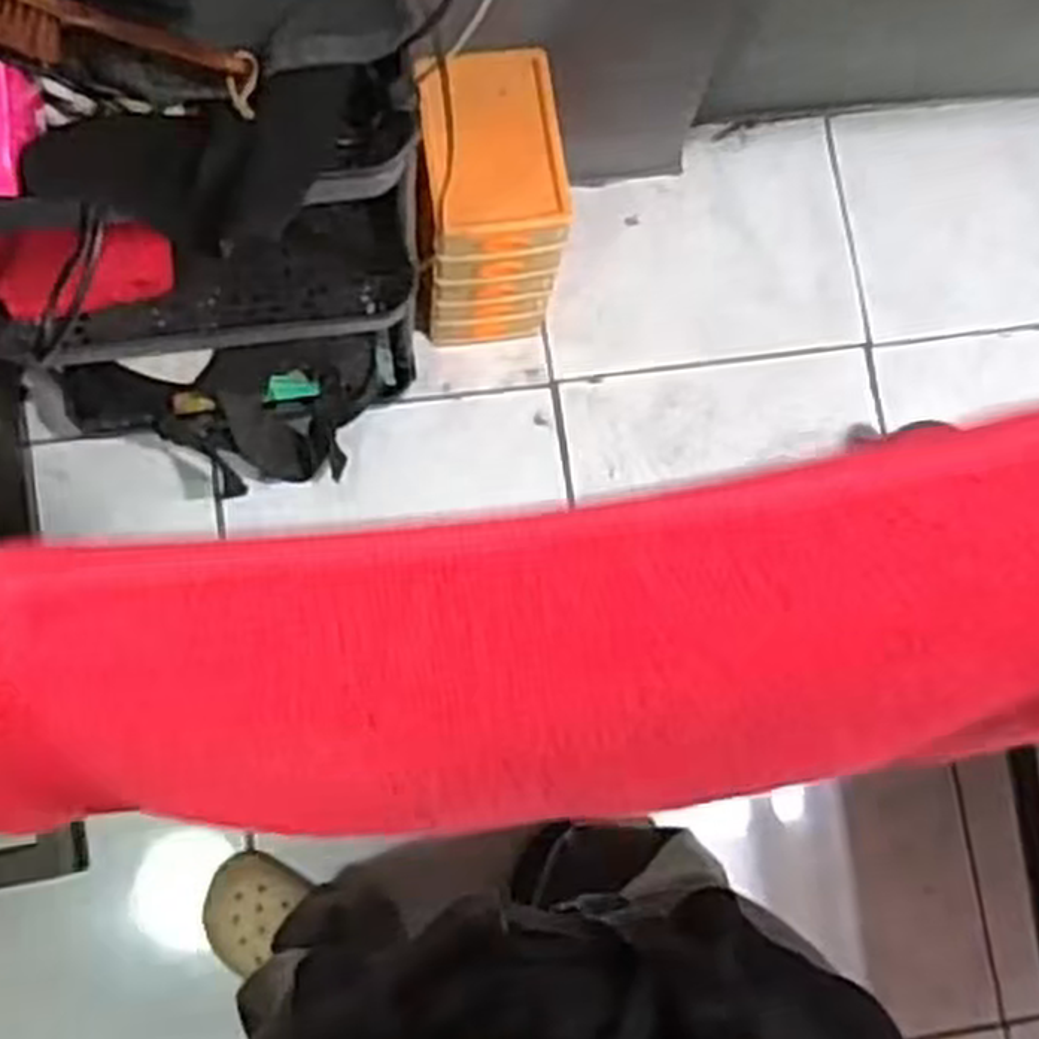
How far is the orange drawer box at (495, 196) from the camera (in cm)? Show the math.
Edge pixels: (491, 50), (496, 341)
Physical size ≈ 30.8 cm
Size in pixels = √((496 - 491)² + (341 - 50)²) = 291 px
Focal length ≈ 1160 px
Distance = focal length · physical size / size in pixels = 1160 · 30.8 / 291 = 122.8 cm
